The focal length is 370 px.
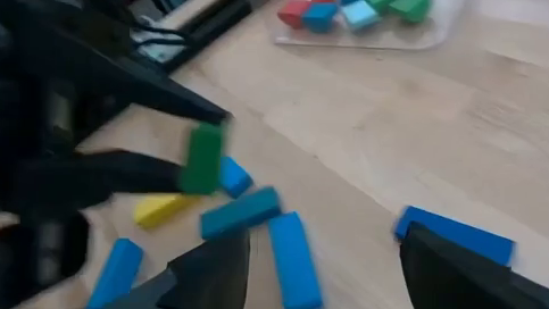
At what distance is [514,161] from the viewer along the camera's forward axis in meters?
0.262

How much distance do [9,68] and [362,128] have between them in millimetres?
265

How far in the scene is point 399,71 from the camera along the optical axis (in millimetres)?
370

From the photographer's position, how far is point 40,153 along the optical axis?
0.565 feet

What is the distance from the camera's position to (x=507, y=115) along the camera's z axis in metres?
0.289

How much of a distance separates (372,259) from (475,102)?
0.168 m

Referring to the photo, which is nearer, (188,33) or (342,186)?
(342,186)

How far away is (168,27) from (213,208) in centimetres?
40.4

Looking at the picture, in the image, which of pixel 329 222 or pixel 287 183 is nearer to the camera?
pixel 329 222

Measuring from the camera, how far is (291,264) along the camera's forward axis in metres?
0.263

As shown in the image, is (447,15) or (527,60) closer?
(527,60)

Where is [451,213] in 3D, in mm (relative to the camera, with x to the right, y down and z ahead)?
(128, 42, 256)

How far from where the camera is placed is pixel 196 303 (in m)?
0.061

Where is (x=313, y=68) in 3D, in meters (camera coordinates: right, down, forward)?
(0.045, -0.099, 0.429)

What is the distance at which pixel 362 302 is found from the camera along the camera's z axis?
0.787 feet

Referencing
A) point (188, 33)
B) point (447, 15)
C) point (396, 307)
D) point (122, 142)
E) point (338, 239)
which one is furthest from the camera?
point (188, 33)

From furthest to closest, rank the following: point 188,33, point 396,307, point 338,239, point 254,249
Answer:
1. point 188,33
2. point 254,249
3. point 338,239
4. point 396,307

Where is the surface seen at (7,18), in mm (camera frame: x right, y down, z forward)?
(-101, -51, 147)

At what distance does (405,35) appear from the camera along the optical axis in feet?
1.316

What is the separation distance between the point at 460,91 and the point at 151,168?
0.283 m

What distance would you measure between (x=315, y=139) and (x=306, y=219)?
0.292 feet

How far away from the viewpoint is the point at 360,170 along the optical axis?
0.310 m

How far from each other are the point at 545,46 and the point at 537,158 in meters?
0.130
